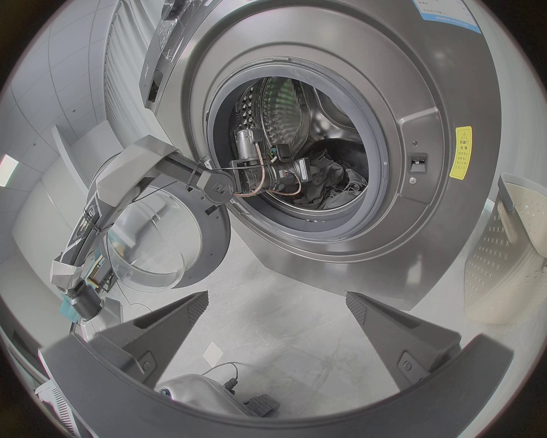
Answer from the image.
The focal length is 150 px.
Looking through the camera, the point at (409, 195) is about 13.9 cm away.
Looking through the camera, the point at (201, 250) is about 40.3 cm away.
Looking through the camera, the point at (242, 209) is about 40.3 cm away.
Looking through the camera, the point at (168, 230) is about 34.6 cm away.
